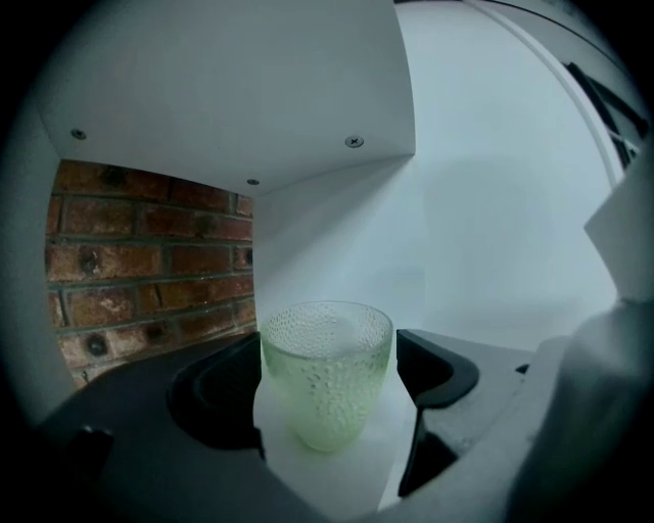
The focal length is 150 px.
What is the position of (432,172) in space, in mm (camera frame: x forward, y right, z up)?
(106, 88, 75)

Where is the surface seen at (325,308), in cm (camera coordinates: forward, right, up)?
(11.0, -0.2, -3.6)

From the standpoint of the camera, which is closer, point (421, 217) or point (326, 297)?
point (421, 217)

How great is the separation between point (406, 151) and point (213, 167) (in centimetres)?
18.7

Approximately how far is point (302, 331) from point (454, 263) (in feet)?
0.421

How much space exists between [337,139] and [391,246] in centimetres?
9.8

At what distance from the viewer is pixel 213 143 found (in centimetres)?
8.9

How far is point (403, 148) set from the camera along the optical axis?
0.352ft

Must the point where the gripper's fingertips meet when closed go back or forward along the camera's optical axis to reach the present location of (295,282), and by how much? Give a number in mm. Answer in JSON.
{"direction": "forward", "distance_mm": 62}

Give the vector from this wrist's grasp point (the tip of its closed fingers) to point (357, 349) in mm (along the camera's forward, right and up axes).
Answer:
(-8, 13, -12)

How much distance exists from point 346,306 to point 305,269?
2.83 inches

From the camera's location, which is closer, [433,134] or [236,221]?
[433,134]

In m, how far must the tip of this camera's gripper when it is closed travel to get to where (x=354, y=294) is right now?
0.040

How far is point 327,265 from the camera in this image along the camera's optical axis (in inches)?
5.97

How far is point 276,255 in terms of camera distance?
0.185 m

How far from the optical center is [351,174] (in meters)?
0.136

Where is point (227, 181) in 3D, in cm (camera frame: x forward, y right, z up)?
(15.6, -12.4, 9.6)

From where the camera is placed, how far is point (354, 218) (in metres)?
0.137

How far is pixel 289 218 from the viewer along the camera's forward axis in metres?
0.172

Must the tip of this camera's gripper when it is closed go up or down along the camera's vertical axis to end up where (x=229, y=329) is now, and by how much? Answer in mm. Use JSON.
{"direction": "down", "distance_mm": 85}

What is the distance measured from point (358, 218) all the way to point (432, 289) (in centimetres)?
8.9

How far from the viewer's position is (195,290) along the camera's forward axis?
20.7cm

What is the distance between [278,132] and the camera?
92 mm

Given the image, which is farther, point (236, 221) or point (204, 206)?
point (236, 221)

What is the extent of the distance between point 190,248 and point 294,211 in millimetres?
192

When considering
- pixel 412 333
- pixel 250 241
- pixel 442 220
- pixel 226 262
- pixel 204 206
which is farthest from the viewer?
pixel 250 241

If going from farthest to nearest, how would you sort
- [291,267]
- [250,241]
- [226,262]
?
1. [250,241]
2. [226,262]
3. [291,267]
